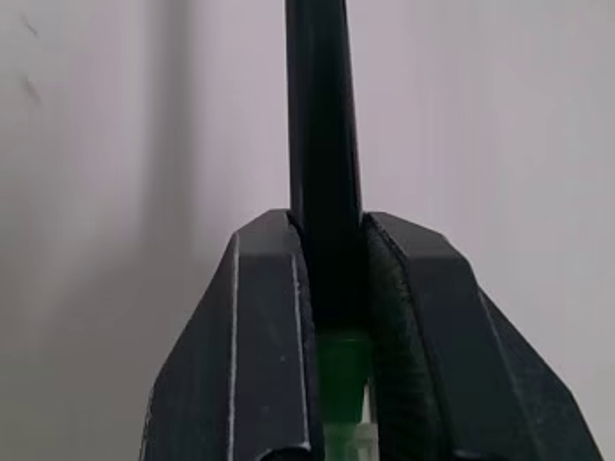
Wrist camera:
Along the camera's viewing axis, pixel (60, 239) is 0.151 meters out.
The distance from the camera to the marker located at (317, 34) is 0.095 meters.
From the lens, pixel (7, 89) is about 0.165 meters away.
